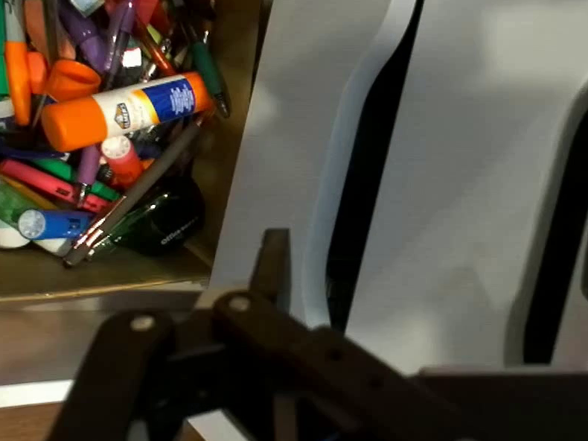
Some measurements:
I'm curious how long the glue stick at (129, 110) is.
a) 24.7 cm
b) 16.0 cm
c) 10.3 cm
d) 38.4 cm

c

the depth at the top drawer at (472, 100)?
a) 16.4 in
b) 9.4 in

b

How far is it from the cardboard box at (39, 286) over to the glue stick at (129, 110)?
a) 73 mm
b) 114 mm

b

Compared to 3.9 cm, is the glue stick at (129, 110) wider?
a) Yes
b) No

b

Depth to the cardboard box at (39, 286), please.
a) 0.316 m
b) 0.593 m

a

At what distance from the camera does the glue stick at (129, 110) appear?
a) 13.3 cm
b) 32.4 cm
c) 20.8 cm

b

